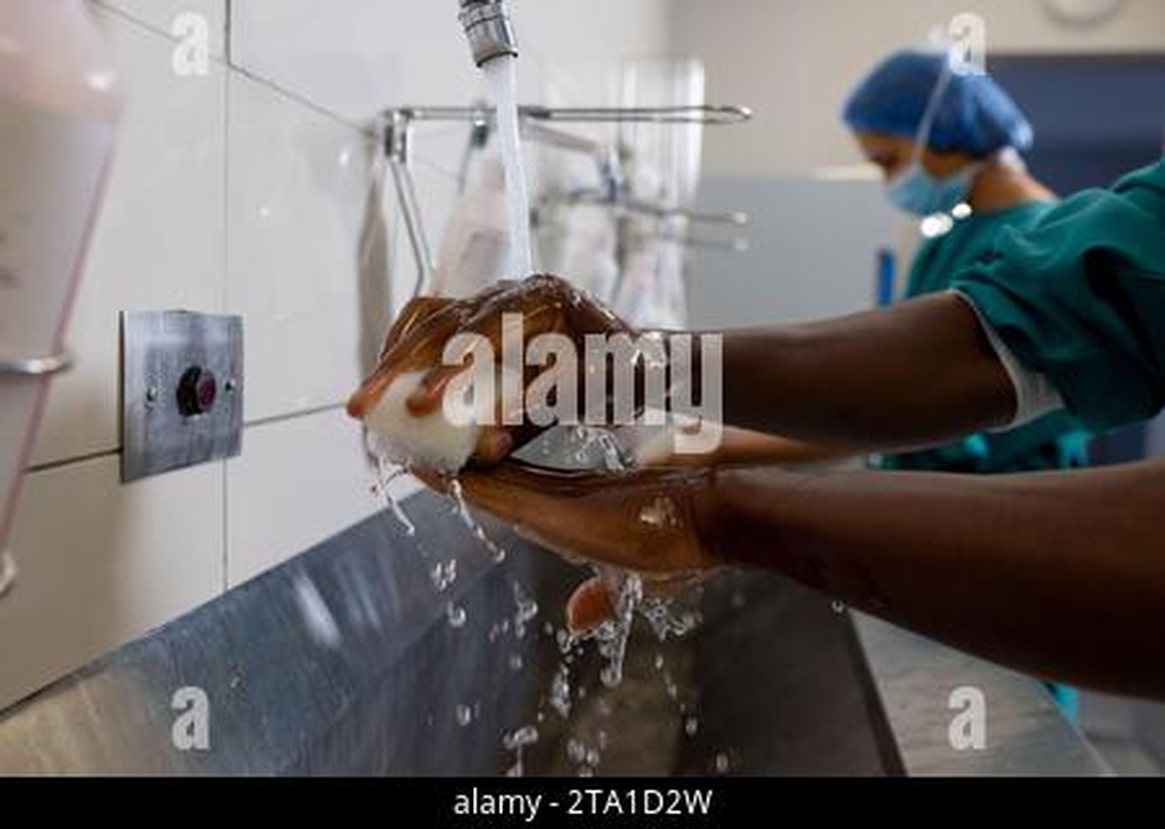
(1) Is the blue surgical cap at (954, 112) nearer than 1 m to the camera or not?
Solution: no
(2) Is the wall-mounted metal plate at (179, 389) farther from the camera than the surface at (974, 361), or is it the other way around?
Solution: the surface at (974, 361)
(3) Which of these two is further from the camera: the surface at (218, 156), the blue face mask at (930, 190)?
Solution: the blue face mask at (930, 190)
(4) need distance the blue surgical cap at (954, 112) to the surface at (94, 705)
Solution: about 1.58 m
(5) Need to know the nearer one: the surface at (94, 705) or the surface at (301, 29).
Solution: the surface at (94, 705)
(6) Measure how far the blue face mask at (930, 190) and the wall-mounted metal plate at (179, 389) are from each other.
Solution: about 1.42 m
